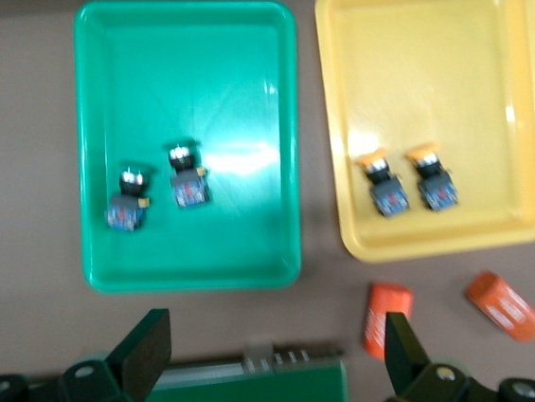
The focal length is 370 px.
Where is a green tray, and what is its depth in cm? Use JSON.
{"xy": [201, 71], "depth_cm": 44.4}
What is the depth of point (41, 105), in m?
0.436
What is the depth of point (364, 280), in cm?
46.1
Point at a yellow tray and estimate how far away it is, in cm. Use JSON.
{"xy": [430, 52], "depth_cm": 45.6}
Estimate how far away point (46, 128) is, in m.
0.437
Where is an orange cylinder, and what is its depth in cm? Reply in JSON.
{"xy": [490, 294], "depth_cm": 43.5}
